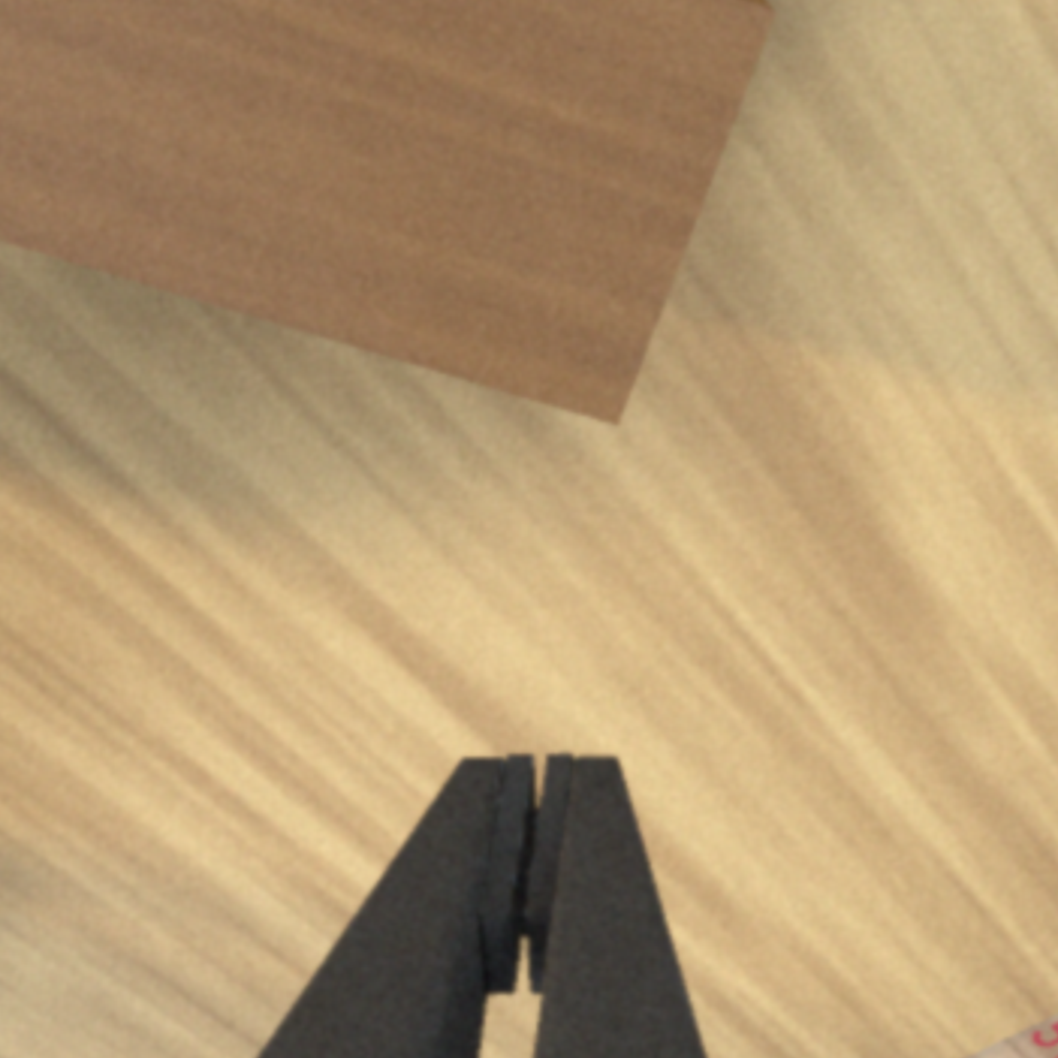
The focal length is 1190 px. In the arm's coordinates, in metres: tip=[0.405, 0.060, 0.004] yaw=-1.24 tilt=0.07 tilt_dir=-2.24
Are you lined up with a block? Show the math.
Block: at (275, 49)
Where the gripper would land: (568, 455)
Error right in the image ≈ -0.017 m
Error up in the image ≈ 0.051 m
Image right, in the arm's axes = (cos(yaw), sin(yaw)) = (cos(-1.24), sin(-1.24)) = (0.325, -0.946)
Image up, in the arm's axes = (-sin(yaw), cos(yaw)) = (0.946, 0.325)
Move = error right × image right + error up × image up = -0.017 × (0.325, -0.946) + 0.051 × (0.946, 0.325) = (0.043, 0.033) m
Target = tip + move = (0.405, 0.060) + (0.043, 0.033) = (0.448, 0.093) m
Distance to move = √(0.043² + 0.033²) = 0.054 m
Lined up (within 0.02 m)? 0.054 ≥ 0.02, so no
